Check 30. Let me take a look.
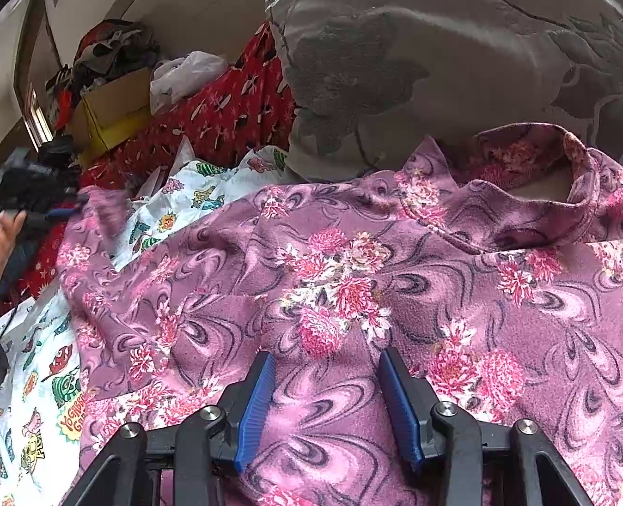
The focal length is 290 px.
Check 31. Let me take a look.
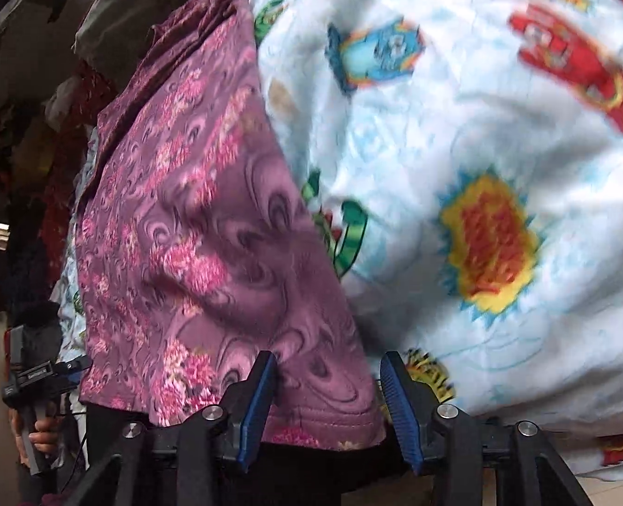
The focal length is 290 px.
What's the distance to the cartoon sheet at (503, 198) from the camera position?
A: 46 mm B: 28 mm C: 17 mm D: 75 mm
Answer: D
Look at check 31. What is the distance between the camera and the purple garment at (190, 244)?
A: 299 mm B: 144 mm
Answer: B
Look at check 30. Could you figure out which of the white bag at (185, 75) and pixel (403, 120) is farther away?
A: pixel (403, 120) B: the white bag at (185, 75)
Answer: B
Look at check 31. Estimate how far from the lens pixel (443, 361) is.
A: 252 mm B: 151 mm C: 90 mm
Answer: C
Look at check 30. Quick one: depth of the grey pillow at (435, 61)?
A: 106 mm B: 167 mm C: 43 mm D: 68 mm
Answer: B
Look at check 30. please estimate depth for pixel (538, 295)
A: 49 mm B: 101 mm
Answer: B
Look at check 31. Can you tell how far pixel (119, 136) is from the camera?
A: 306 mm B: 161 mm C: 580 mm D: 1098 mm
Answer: A
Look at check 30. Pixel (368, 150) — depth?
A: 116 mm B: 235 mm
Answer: B
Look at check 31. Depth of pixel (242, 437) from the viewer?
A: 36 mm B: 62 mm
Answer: B
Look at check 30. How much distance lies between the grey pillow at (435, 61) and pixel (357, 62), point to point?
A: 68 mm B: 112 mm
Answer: A
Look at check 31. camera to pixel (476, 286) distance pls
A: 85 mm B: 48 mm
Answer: A
